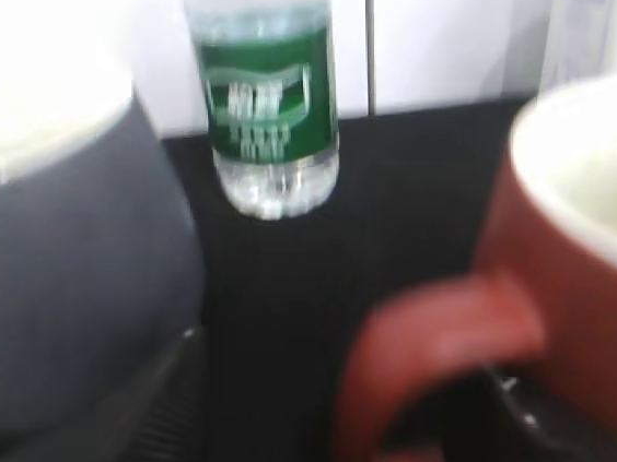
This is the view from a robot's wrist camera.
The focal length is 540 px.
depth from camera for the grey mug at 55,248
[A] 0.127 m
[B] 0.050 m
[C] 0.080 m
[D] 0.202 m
A
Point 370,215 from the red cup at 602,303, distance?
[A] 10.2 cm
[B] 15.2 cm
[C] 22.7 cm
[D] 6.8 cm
B
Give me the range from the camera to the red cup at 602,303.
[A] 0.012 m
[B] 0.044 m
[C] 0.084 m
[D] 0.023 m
C
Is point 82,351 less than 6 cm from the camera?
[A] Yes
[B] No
B
